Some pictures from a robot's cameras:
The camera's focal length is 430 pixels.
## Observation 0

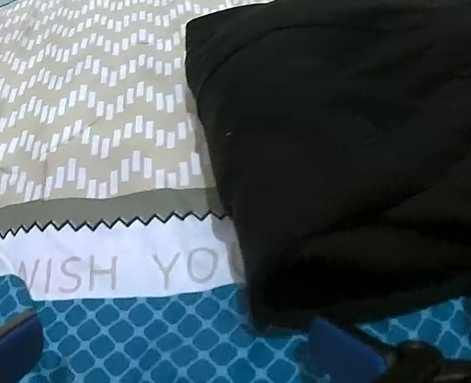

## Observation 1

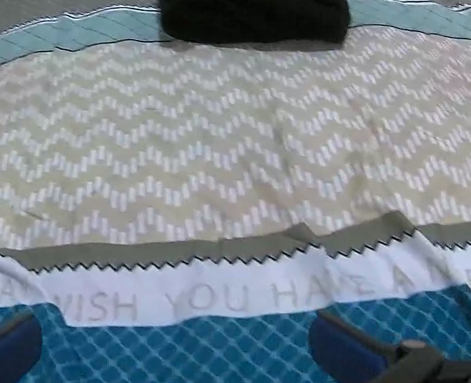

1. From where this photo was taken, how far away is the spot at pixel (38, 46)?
Estimated at 16.9 in.
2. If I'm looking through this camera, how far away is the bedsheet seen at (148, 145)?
Around 12.8 in.
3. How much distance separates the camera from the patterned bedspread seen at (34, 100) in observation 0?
That's 10.3 in.
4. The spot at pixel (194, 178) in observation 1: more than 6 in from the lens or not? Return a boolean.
True
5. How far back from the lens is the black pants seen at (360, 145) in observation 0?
Depth: 5.9 in.
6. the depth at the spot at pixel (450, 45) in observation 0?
Somewhere near 7.1 in.
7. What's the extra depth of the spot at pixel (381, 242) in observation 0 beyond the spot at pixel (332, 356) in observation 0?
0.9 in more distance.
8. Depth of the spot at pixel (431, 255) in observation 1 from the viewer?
Approximately 9.5 in.
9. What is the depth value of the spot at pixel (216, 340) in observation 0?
Roughly 6.4 in.
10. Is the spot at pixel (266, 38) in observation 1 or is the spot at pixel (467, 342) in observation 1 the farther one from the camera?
The spot at pixel (266, 38) in observation 1, I'd say.
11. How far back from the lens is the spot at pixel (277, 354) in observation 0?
Approximately 6.1 in.
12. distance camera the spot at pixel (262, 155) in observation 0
The spot at pixel (262, 155) in observation 0 sits about 6.0 in away.
